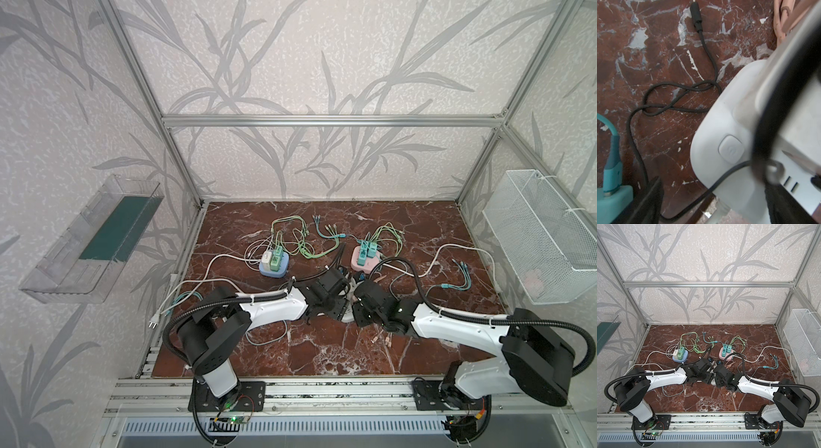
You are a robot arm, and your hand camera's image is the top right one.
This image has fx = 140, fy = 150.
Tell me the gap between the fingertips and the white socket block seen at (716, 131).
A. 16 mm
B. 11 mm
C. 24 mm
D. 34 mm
D
